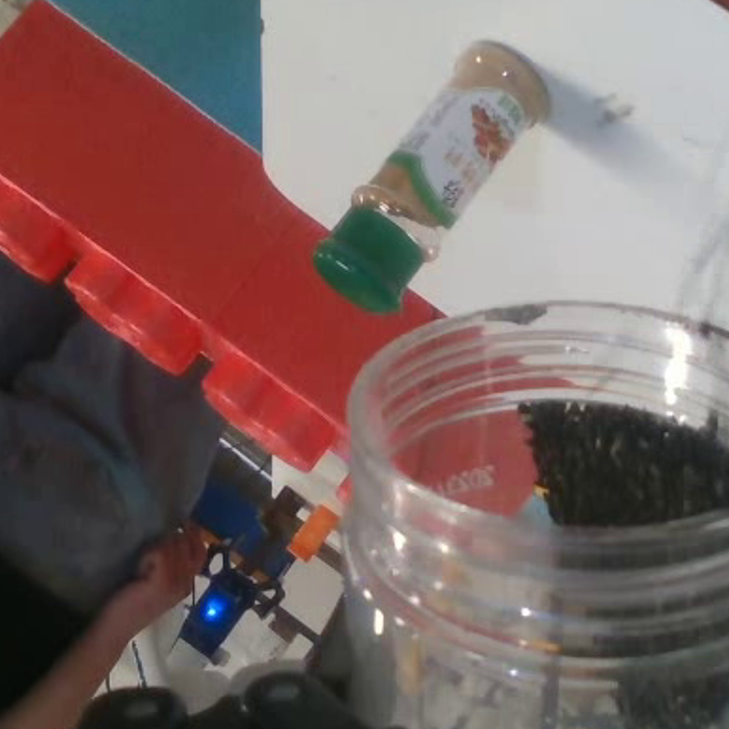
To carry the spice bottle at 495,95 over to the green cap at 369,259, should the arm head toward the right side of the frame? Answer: no
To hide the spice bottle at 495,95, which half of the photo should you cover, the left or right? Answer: right
